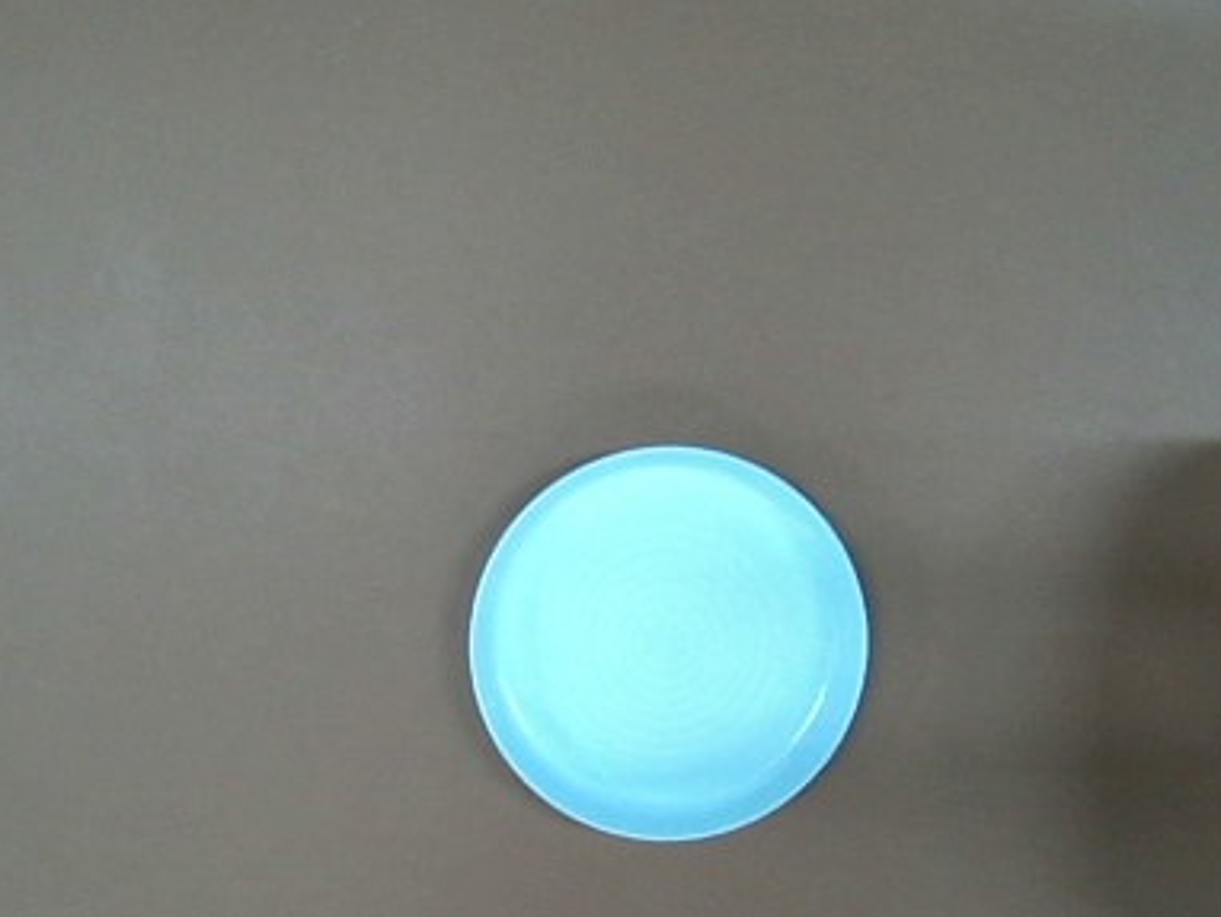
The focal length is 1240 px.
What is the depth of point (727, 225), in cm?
57.2
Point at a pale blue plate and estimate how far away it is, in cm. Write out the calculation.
Location: (669, 611)
Opposite edges: (471, 643), (867, 643)
Apparent size = 867 − 471 = 396 px
Actual size ≈ 18.6 cm
Depth = focal length × actual size / apparent size = 1240 × 18.6 / 396 = 58.2 cm
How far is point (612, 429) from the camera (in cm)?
58.3
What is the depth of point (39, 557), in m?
0.584
